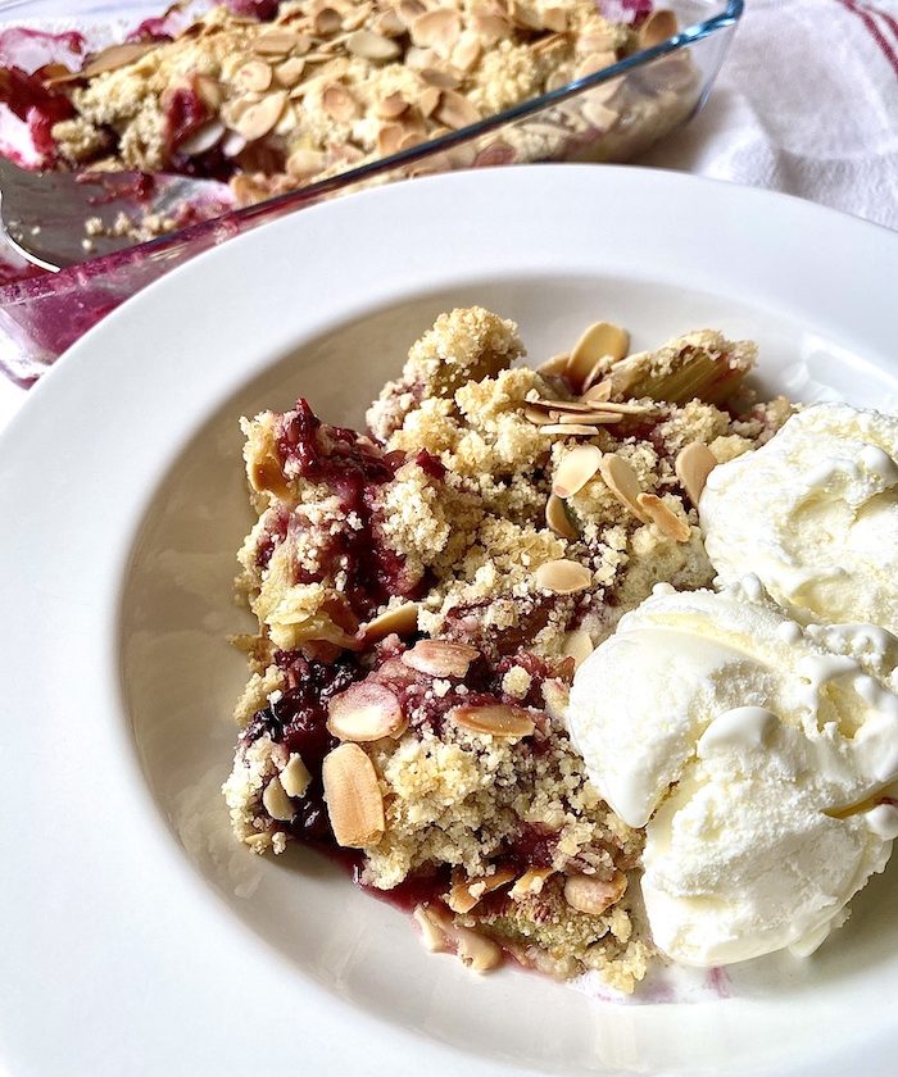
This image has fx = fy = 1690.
required jaw opening for the sliced almond near 353,798 (mm) = 8
required jaw opening for the crumble dessert near 476,621 (mm) = 106
the sliced almond near 353,798 tip-to-tip length (mm) = 17
the sliced almond near 353,798 z-depth (mm) = 264
